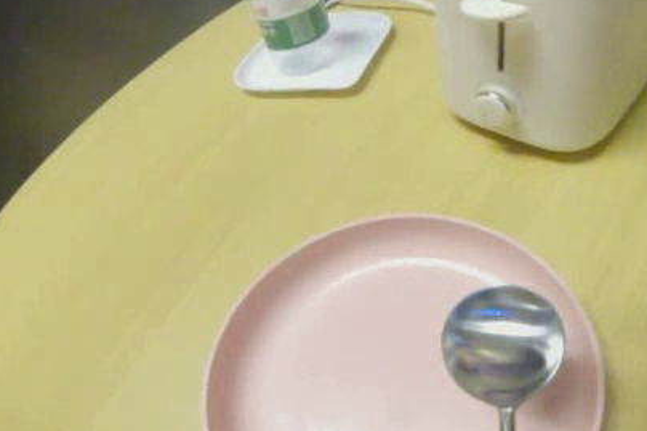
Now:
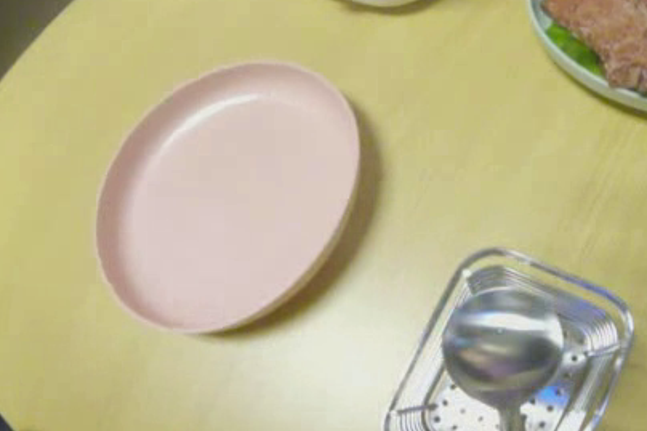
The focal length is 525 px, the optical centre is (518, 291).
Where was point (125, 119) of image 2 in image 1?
[214, 260]
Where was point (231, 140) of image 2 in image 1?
[391, 311]
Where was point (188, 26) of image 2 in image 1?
[286, 147]
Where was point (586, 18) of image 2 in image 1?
out of view
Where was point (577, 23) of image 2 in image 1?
out of view
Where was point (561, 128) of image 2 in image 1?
out of view
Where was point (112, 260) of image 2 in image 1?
out of view
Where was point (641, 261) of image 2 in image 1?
out of view
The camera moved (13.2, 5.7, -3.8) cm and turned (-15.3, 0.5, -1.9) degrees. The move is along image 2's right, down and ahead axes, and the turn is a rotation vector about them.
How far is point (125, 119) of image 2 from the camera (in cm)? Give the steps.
Match in image 1: (214, 260)
Lens distortion: too large to triangulate
Depth by eye ~ 34.0 cm
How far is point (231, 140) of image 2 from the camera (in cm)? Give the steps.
Match in image 1: (391, 311)
Lens distortion: too large to triangulate
Depth by eye ~ 32.1 cm
